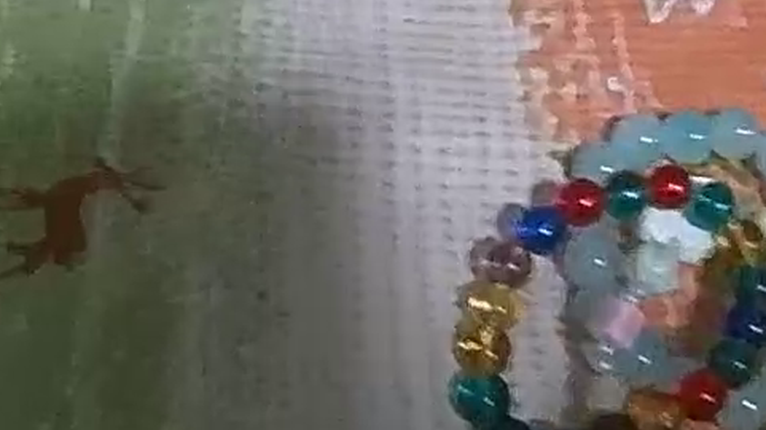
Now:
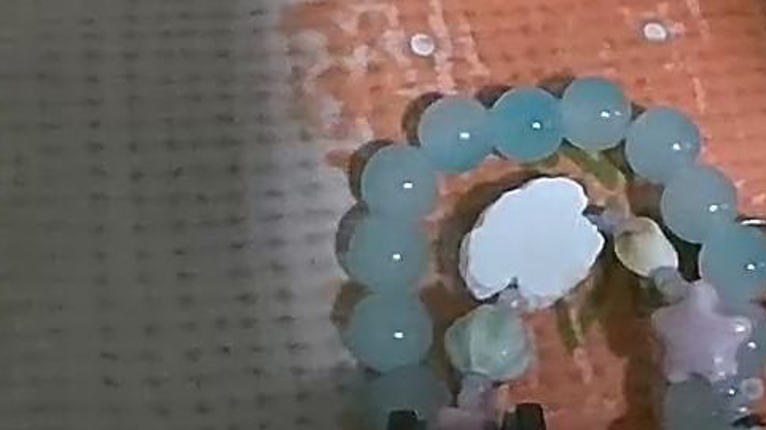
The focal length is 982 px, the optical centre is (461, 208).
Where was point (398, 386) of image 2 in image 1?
[594, 297]
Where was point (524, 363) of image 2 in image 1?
[678, 284]
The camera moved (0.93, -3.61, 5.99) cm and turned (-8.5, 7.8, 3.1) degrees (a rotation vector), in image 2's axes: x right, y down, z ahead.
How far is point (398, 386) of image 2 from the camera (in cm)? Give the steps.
Same point in image 1: (594, 297)
Lens distortion: small
With the camera's turn undone = (594, 297) rotated by (8.5, -7.8, -3.1) degrees = (460, 147)
Parallax in y = 147 - 386 = -239 px
Pixels from centre = 147 - 208 = -61 px
Depth = (focal length * move down - pixels from centre * move ahead) / parallax = (982 * (-3.61) - (-61) * 5.99) / (-239) = (-3545.02 - (-365.39)) / (-239) = -3179.63 / (-239) = 13.3 cm
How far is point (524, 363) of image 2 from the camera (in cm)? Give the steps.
Same point in image 1: (678, 284)
Lens distortion: small
With the camera's turn undone = (678, 284) rotated by (8.5, -7.8, -3.1) degrees = (541, 130)
Parallax in y = 130 - 363 = -233 px
Pixels from centre = 130 - 208 = -78 px
Depth = (focal length * move down - pixels from centre * move ahead) / parallax = (982 * (-3.61) - (-78) * 5.99) / (-233) = (-3545.02 - (-467.22)) / (-233) = -3077.8 / (-233) = 13.2 cm
